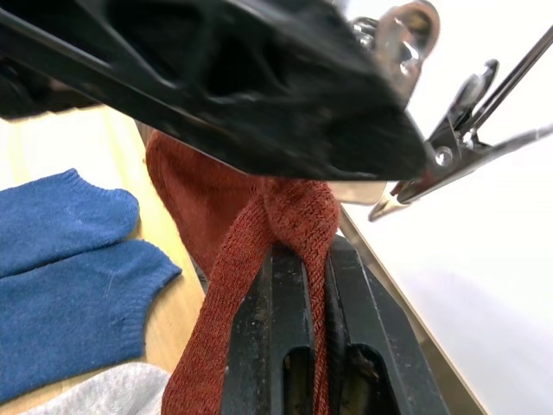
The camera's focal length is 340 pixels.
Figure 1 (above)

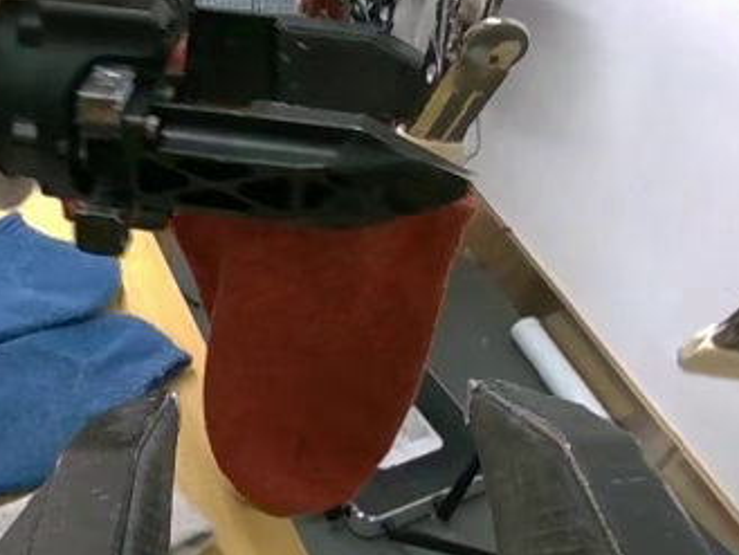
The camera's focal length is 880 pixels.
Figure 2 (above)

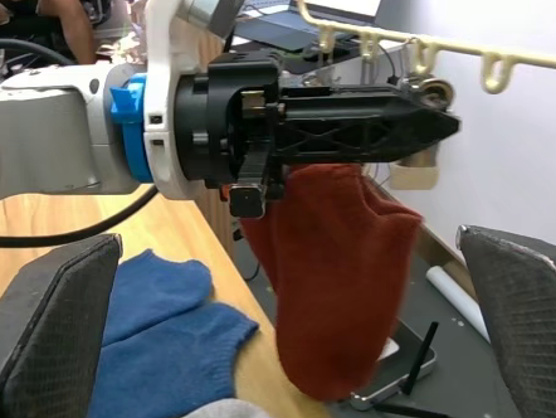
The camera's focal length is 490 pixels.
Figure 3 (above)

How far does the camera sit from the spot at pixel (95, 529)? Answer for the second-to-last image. Roughly 0.068 m.
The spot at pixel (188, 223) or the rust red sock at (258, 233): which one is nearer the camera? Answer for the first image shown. The rust red sock at (258, 233).
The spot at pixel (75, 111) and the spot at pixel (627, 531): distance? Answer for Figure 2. Roughly 0.160 m.
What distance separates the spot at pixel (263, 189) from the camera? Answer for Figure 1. Roughly 0.087 m.
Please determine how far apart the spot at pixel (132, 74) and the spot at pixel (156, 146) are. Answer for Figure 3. Roughly 0.047 m.
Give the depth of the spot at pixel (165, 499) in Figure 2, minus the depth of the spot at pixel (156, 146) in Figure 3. -0.118 m.
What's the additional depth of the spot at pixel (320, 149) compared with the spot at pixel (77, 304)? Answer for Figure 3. Roughly 0.136 m.
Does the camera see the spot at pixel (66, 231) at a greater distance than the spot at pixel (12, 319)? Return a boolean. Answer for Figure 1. True
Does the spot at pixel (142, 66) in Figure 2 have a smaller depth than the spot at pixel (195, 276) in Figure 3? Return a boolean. True
